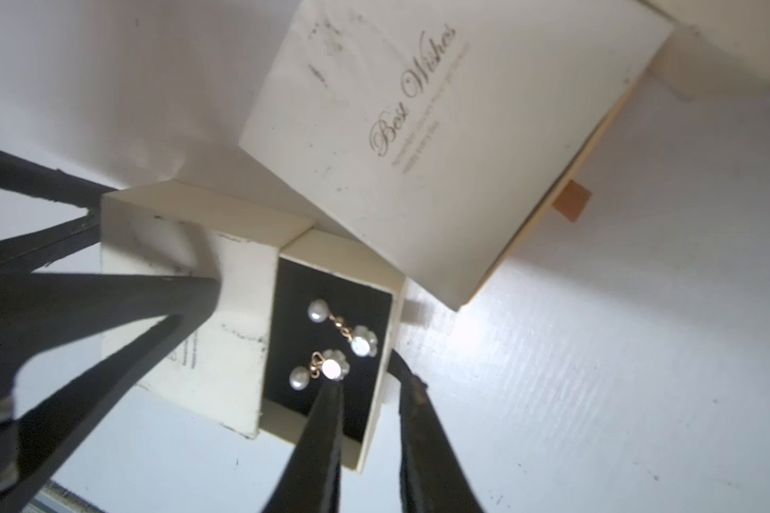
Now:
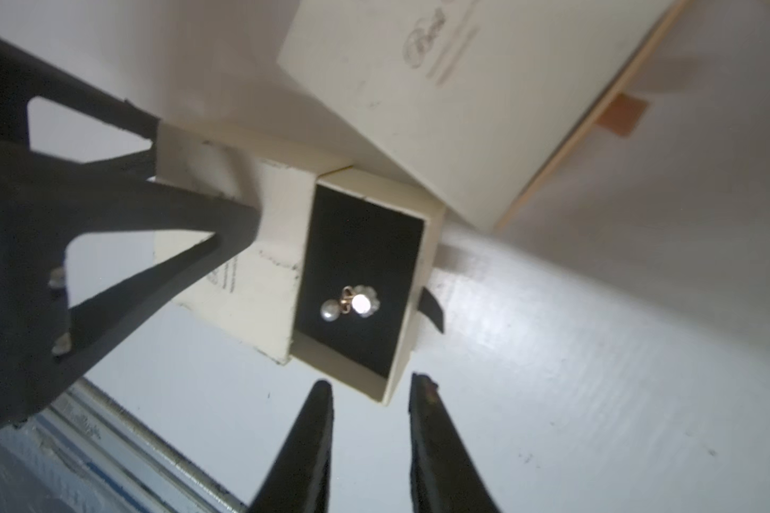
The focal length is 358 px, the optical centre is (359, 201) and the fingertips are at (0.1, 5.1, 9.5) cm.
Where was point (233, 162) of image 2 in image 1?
[188, 235]
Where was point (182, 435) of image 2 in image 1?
out of view
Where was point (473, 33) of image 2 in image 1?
[434, 127]
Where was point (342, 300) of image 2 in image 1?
[311, 366]
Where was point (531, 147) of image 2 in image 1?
[493, 232]
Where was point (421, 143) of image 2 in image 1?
[389, 226]
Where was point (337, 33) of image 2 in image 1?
[301, 119]
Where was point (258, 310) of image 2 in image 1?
[222, 385]
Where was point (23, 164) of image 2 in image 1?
out of view
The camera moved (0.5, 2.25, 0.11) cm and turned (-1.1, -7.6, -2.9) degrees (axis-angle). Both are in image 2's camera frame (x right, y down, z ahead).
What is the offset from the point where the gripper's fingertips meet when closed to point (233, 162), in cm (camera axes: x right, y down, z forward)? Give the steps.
Match in image 1: (188, 235)
Lens distortion: small
Without the rotation = (188, 235) rotated by (1.1, 7.6, 2.9) degrees = (242, 219)
Shift in y = 219 - 162 = 57 px
Pixels from centre = 219 - 201 = 18 px
Depth = (focal length · move down - pixels from centre · move ahead) / shift = (358 · 2.25 - 18 · 0.11) / 57 = (805.5 - 1.98) / 57 = 803.52 / 57 = 14.1 cm
Right of the camera = (x - centre x) · depth / focal length = (233 - 359) · 14.1 / 358 = -5.0 cm
Down from the camera = (y - centre y) · depth / focal length = (162 - 201) · 14.1 / 358 = -1.5 cm
From the fingertips = (right, down, depth) - fingertips = (-5.0, -1.5, 14.1) - (0.1, 5.1, 9.5) = (-5.1, -6.6, 4.6) cm
Between the fingers? no
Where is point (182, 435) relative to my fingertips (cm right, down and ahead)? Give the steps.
Match in image 1: out of view, so can't triangulate
Depth by eye ≈ 22.7 cm
Right of the camera ≈ -11.3 cm
Down from the camera ≈ 13.9 cm
From the fingertips = (right, down, depth) - fingertips = (-11.3, 13.9, 22.7) - (0.1, 5.1, 9.5) = (-11.4, 8.8, 13.2) cm
Between the fingers? no
